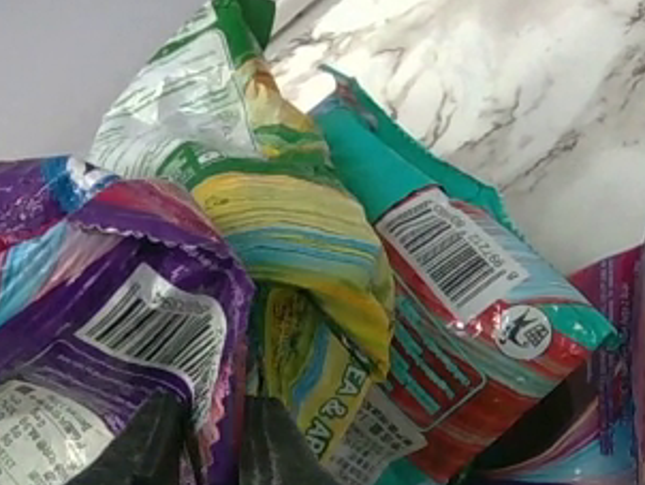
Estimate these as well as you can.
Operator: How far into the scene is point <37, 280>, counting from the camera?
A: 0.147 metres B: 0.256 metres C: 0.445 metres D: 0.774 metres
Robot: A
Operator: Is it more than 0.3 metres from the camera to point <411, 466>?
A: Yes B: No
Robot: B
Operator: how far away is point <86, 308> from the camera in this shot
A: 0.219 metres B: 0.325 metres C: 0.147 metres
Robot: C
